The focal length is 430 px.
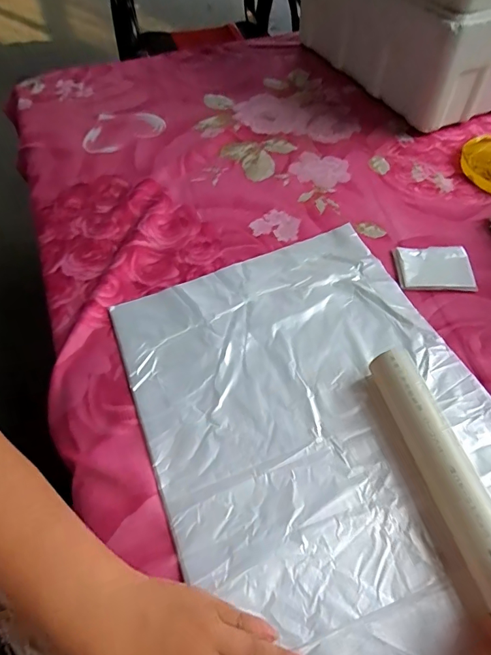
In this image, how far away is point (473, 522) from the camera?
29.8 cm

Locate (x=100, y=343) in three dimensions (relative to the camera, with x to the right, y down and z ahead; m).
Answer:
(-0.149, 0.017, 0.451)

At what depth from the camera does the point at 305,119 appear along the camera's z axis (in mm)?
656

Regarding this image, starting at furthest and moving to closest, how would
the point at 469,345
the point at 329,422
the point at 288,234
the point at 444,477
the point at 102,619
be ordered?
the point at 288,234, the point at 469,345, the point at 329,422, the point at 444,477, the point at 102,619

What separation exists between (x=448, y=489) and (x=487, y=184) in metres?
0.43

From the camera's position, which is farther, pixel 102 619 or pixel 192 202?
pixel 192 202

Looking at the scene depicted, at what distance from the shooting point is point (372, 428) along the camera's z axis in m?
0.38

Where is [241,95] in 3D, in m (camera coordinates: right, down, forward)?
(-0.006, -0.400, 0.731)

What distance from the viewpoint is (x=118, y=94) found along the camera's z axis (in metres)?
0.75

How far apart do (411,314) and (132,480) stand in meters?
0.32

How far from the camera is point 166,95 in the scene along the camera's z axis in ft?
2.41

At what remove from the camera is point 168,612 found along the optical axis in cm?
27.4

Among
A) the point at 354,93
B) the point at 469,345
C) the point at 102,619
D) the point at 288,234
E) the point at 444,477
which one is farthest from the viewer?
the point at 354,93

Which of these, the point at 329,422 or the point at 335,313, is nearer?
the point at 329,422

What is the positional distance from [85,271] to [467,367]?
1.420ft

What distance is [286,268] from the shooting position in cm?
49.0

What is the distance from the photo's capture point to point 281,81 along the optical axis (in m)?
0.72

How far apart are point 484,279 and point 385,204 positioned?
0.529 ft

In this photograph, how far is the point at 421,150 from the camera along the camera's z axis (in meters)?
0.60

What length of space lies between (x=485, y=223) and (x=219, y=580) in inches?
19.33

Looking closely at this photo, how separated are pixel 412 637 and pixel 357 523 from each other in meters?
0.08

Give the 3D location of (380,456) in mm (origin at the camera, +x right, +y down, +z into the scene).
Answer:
(117, 111, 362)
